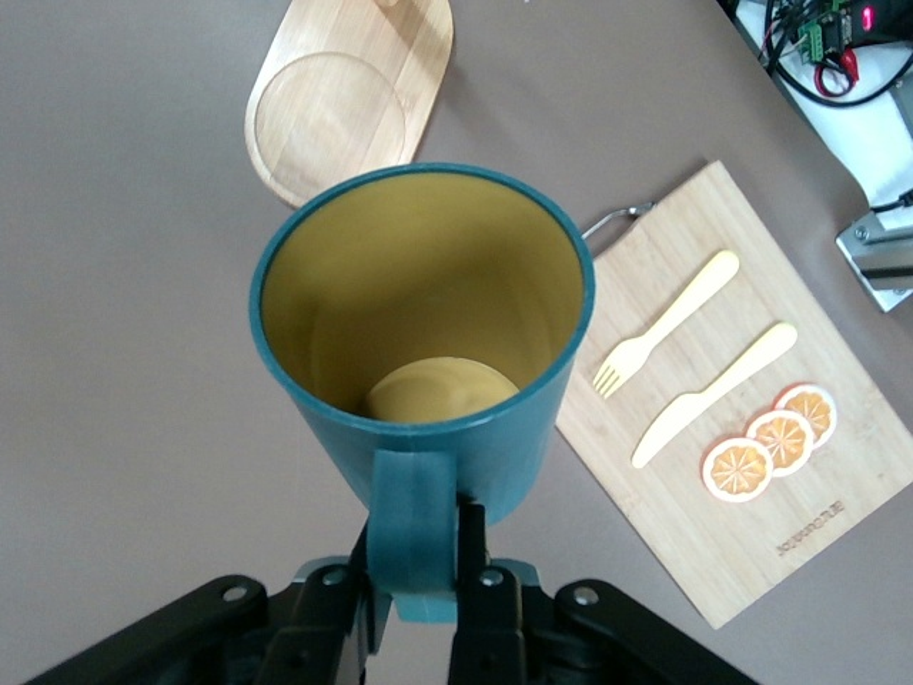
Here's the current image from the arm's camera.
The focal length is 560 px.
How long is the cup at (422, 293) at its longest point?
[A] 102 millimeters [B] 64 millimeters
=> [A] 102 millimeters
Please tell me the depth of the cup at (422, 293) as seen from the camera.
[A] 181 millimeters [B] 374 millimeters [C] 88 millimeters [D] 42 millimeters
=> [A] 181 millimeters
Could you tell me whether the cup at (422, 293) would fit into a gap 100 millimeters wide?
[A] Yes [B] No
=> [A] Yes
